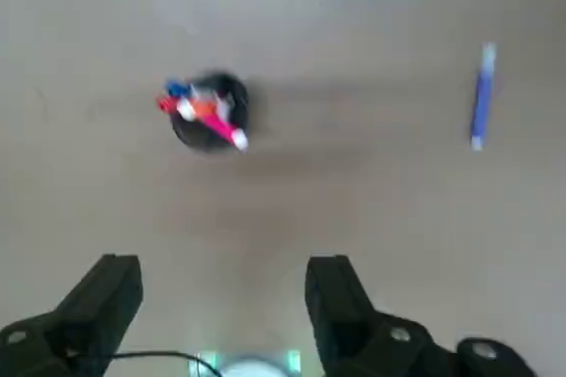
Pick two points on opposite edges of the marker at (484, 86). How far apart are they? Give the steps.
Physical size ≈ 14.7 cm
Opposite edges: (476, 150), (490, 43)
Size in the image = √((490 - 476)² + (150 - 43)²) = 108 px
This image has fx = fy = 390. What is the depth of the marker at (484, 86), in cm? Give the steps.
Depth = focal length · physical size / size in the image = 390 · 14.7 / 108 = 53.1 cm
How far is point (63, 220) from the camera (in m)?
0.599
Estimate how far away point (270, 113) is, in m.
0.538
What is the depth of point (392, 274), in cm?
60.8
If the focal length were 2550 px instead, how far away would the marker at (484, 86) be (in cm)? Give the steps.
Depth = focal length · physical size / size in the image = 2550 · 14.7 / 108 = 347.1 cm
